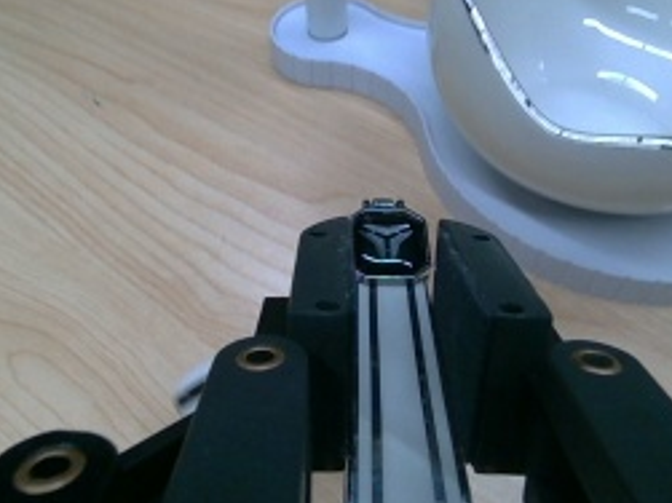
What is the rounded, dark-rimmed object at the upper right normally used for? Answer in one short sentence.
It is normally used for holding food or liquid.
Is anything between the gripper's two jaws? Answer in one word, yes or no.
Yes
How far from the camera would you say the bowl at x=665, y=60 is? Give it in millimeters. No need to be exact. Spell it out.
two hundred twenty-six millimetres
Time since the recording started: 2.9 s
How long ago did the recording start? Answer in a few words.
2.9 seconds ago
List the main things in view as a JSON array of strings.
["white bowl with a dark rim", "pale curved base with a post", "black gripper", "long striped object with a shiny black end", "wood-grain surface"]
